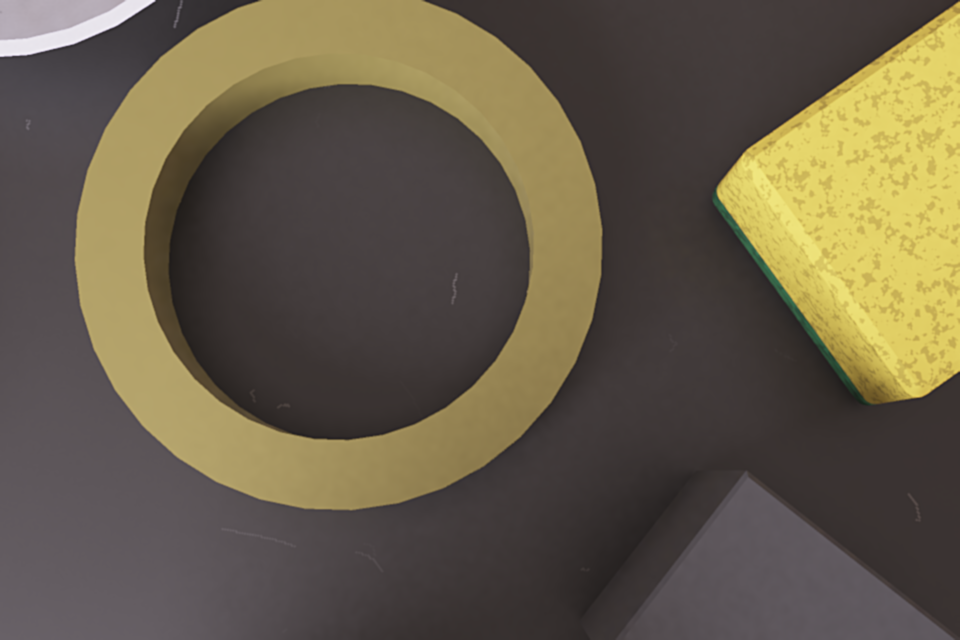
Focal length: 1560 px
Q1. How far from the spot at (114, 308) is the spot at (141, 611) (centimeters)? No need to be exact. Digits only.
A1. 6

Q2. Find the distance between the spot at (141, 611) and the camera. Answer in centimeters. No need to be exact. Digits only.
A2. 32

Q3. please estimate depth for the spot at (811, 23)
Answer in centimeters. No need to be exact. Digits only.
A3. 33

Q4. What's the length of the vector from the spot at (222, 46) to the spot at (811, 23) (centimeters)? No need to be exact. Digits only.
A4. 12

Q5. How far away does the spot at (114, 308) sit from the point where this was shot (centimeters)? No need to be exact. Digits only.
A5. 30

